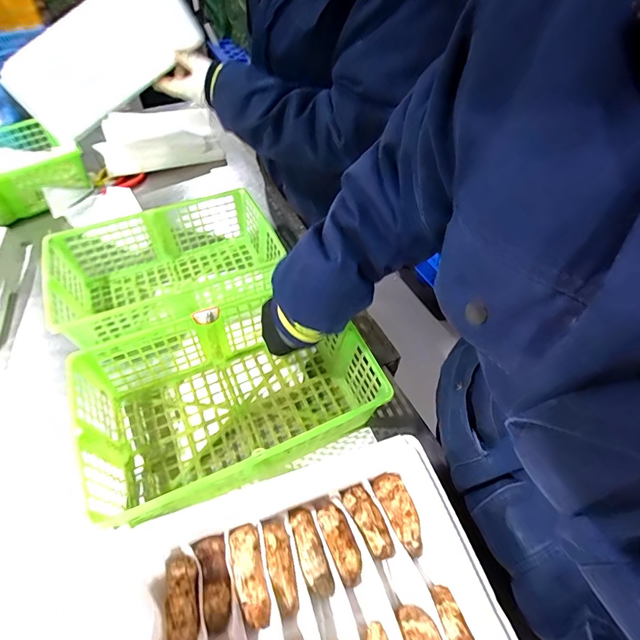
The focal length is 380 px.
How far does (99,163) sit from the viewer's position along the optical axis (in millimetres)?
955

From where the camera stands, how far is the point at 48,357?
58.4cm

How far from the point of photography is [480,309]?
211 millimetres

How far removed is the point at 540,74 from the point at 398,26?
37.9 centimetres

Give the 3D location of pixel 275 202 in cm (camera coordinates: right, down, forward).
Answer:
(-9.8, -25.7, 84.0)

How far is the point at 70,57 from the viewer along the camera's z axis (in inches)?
25.86

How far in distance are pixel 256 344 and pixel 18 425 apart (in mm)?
336

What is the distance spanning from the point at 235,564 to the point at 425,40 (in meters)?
0.626

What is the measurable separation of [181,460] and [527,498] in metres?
0.391

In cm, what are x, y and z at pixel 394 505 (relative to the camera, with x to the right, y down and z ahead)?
(7.6, 18.9, 39.0)

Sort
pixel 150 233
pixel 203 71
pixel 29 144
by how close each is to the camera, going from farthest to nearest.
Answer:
pixel 29 144 > pixel 150 233 > pixel 203 71

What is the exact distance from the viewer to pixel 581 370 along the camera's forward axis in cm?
14.8

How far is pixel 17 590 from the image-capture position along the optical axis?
43.0 centimetres

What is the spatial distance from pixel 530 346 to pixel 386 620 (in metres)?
0.294

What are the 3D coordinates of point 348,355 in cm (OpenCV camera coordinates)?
(3.9, 4.9, 53.1)

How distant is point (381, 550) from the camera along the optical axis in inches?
14.29

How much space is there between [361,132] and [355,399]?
37.6 centimetres

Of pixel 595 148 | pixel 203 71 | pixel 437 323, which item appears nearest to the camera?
pixel 595 148

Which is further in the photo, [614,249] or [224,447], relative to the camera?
[224,447]

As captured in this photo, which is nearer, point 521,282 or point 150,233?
point 521,282

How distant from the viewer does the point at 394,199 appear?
0.379 metres

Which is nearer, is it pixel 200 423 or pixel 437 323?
pixel 200 423

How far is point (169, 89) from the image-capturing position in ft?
1.989
